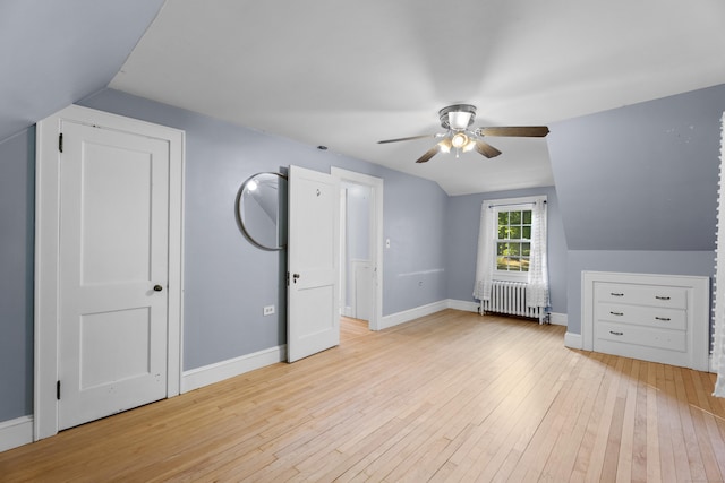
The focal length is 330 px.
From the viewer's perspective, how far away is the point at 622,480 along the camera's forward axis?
1.79 metres

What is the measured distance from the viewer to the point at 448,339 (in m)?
4.36

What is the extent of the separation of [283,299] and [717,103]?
161 inches

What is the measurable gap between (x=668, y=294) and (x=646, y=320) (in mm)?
361

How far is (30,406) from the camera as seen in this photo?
213cm

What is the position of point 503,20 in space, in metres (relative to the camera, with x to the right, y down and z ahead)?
(0.73, -1.14, 1.70)

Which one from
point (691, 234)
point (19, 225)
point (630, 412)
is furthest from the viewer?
point (691, 234)

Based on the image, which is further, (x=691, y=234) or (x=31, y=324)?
(x=691, y=234)

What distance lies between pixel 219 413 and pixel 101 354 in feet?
3.12

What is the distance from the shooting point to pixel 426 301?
584 centimetres

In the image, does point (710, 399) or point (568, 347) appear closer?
point (710, 399)

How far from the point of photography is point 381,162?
4605mm

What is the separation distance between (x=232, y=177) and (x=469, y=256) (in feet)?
15.0

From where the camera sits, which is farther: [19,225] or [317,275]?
[317,275]

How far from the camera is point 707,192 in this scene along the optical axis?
2.99 meters

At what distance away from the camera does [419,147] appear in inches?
155

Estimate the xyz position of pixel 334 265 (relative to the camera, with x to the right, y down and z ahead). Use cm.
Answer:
(-34, 29, 403)

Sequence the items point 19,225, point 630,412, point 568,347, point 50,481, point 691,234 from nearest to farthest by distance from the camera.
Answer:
1. point 50,481
2. point 19,225
3. point 630,412
4. point 691,234
5. point 568,347

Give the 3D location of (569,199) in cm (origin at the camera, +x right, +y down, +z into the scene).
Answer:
(233, -47, 371)

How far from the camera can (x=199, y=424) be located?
233 cm

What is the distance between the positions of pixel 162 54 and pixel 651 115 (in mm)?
3733

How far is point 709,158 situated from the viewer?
2.81 metres

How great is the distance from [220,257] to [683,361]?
15.9 feet
